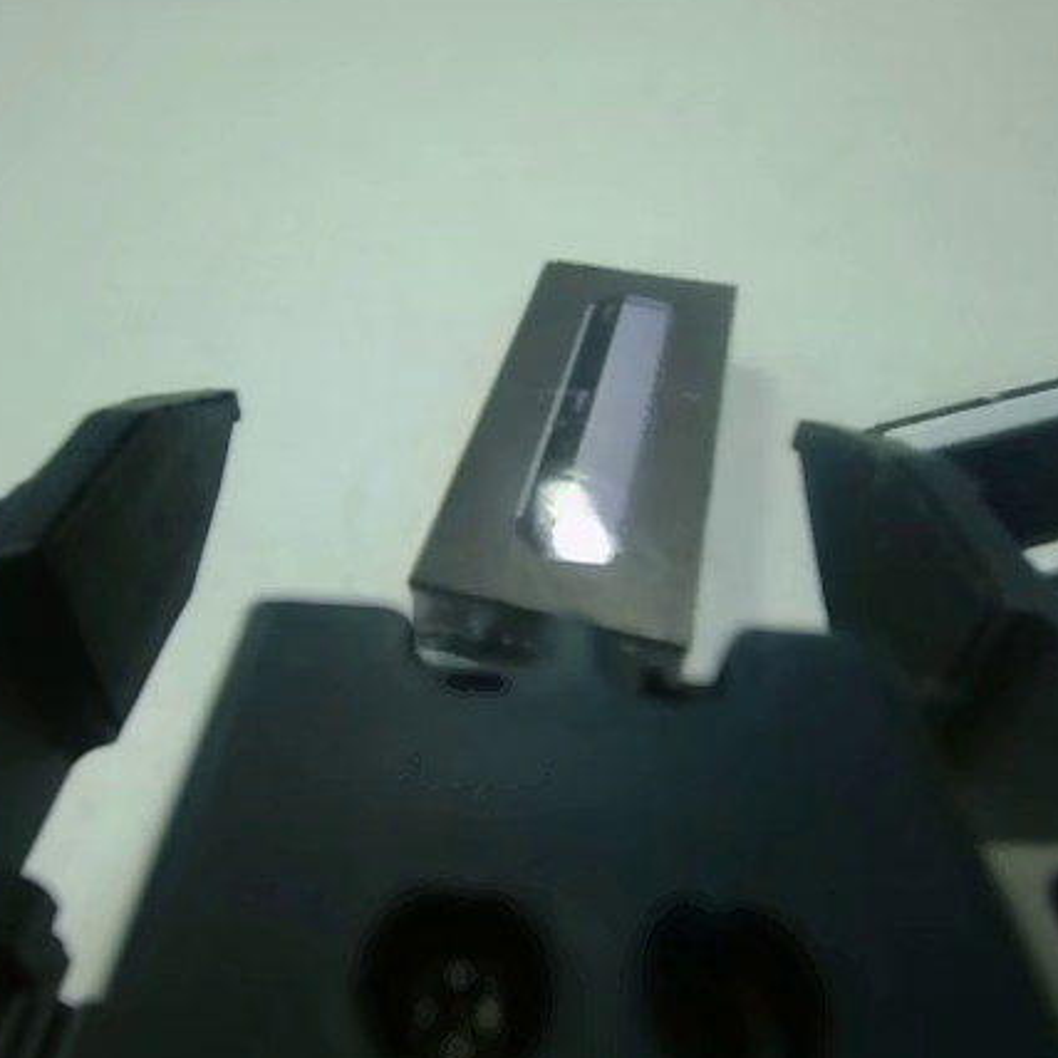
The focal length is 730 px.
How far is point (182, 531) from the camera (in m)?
0.10
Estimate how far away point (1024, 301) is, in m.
0.24
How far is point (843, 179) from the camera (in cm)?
28.6
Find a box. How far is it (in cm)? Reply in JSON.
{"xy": [576, 501], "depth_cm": 15.3}
